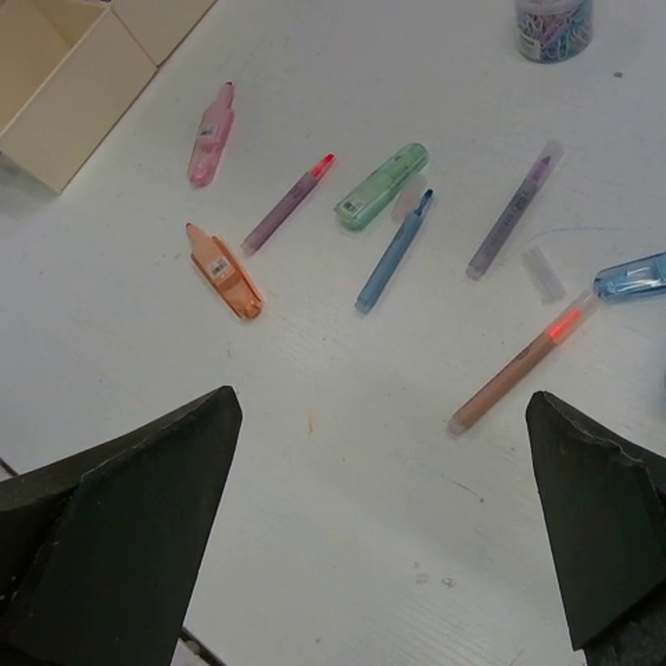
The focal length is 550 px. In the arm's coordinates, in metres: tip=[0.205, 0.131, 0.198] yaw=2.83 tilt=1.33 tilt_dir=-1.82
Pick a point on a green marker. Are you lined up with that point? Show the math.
Green marker: pixel (382, 186)
Spot straight below the gripper: (478, 503)
Offset right in the image ≈ -0.058 m
Offset up in the image ≈ 0.228 m
Image right, in the arm's axes = (cos(yaw), sin(yaw)) = (cos(2.83), sin(2.83)) = (-0.952, 0.307)
Image up, in the arm's axes = (-sin(yaw), cos(yaw)) = (-0.307, -0.952)
Move = offset right * image right + offset up * image up = -0.058 * (-0.952, 0.307) + 0.228 * (-0.307, -0.952) = (-0.015, -0.235) m
Goal = tip + move = (0.205, 0.131) + (-0.015, -0.235) = (0.190, -0.104) m
Length of the move = sqrt((-0.015)^2 + (-0.235)^2) = 0.235 m
Lined up (within 0.02 m)? 0.235 >= 0.02, so no
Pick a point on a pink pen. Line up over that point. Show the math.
Pink pen: pixel (218, 117)
Spot straight below the gripper: (478, 503)
Offset right in the image ≈ -0.215 m
Offset up in the image ≈ 0.342 m
Image right, in the arm's axes = (cos(yaw), sin(yaw)) = (cos(2.83), sin(2.83)) = (-0.952, 0.307)
Image up, in the arm's axes = (-sin(yaw), cos(yaw)) = (-0.307, -0.952)
Move = offset right * image right + offset up * image up = -0.215 * (-0.952, 0.307) + 0.342 * (-0.307, -0.952) = (0.100, -0.392) m
Goal = tip + move = (0.205, 0.131) + (0.100, -0.392) = (0.305, -0.261) m
Length of the move = sqrt(0.100^2 + (-0.392)^2) = 0.405 m
Lined up already (within 0.02 m)? 0.405 >= 0.02, so no
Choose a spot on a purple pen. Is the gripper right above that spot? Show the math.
Purple pen: pixel (276, 215)
Spot straight below the gripper: (478, 503)
Offset right in the image ≈ -0.146 m
Offset up in the image ≈ 0.223 m
Image right, in the arm's axes = (cos(yaw), sin(yaw)) = (cos(2.83), sin(2.83)) = (-0.952, 0.307)
Image up, in the arm's axes = (-sin(yaw), cos(yaw)) = (-0.307, -0.952)
Move = offset right * image right + offset up * image up = -0.146 * (-0.952, 0.307) + 0.223 * (-0.307, -0.952) = (0.071, -0.257) m
Goal = tip + move = (0.205, 0.131) + (0.071, -0.257) = (0.276, -0.126) m
Length of the move = sqrt(0.071^2 + (-0.257)^2) = 0.267 m
Lined up (within 0.02 m)? 0.267 >= 0.02, so no
